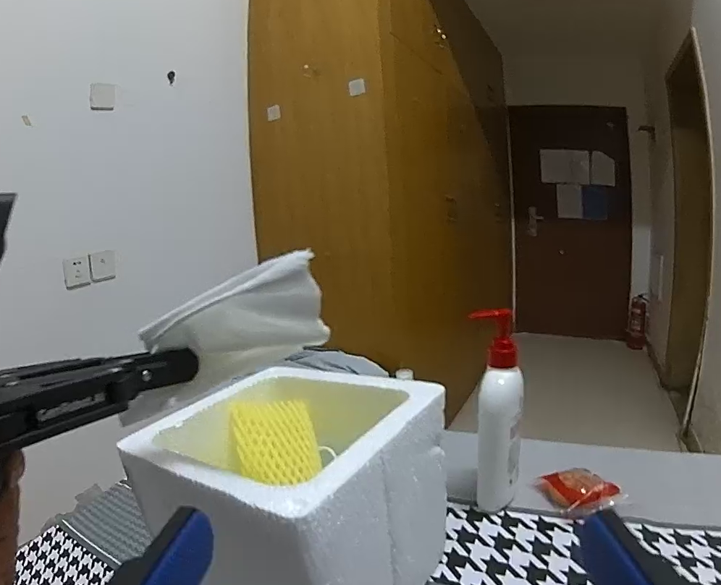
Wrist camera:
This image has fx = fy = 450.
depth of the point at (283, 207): 1.66 m
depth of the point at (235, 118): 1.61 m
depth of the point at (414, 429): 0.27 m
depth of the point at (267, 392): 0.37 m
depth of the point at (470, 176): 2.41 m
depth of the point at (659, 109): 2.37 m
